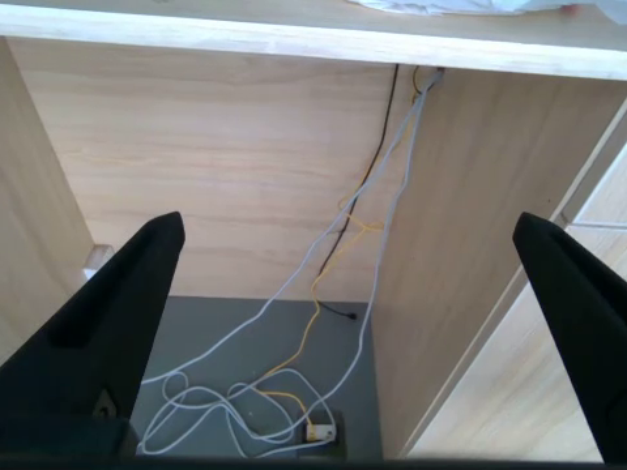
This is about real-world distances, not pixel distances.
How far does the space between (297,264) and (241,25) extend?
2.799 ft

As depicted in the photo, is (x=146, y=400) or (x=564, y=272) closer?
(x=564, y=272)

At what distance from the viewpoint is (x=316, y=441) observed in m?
0.970

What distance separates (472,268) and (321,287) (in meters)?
0.646

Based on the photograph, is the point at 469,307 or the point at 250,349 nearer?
the point at 469,307

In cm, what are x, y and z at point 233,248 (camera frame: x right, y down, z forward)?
(-19.3, 3.7, 106.7)

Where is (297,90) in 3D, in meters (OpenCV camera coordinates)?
(-0.028, -0.250, 0.770)

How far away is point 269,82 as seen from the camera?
2.504ft

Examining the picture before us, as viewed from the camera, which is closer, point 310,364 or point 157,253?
point 157,253

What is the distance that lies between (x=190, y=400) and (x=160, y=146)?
585 mm

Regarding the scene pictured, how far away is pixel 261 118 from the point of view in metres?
0.811

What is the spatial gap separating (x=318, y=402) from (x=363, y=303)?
0.981ft

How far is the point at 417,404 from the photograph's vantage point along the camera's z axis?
0.737 metres

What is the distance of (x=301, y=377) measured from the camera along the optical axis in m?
1.061

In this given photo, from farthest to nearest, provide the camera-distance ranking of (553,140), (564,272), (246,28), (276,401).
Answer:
1. (276,401)
2. (553,140)
3. (246,28)
4. (564,272)

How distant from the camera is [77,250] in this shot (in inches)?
38.43

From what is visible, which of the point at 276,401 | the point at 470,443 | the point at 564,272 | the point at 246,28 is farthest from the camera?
the point at 276,401

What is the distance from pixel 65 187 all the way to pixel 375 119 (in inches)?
25.44

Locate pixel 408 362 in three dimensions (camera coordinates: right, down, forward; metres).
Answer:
(0.175, 0.236, 0.797)

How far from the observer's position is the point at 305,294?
1.185m

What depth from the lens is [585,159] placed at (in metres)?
0.347

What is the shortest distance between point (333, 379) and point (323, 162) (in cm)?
53.1

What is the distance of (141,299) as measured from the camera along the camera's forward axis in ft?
0.309
